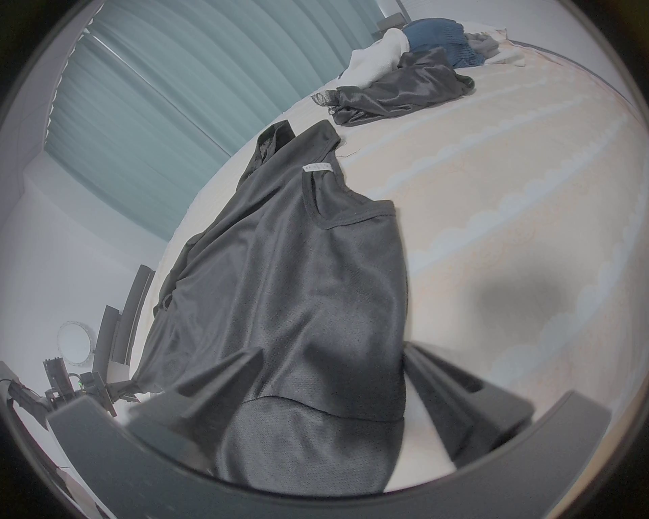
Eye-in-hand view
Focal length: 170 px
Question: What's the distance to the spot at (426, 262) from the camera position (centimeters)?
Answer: 9.6

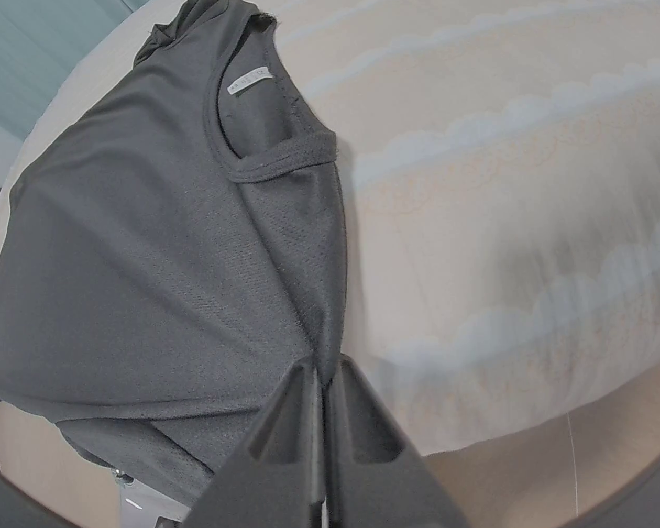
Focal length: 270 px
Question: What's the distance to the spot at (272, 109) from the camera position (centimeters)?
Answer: 13.4

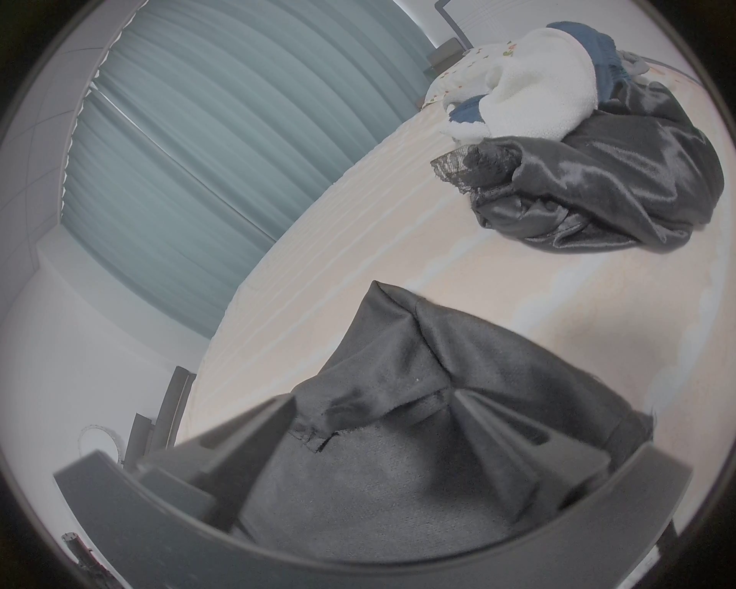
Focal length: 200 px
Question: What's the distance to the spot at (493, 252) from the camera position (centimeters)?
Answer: 12.5

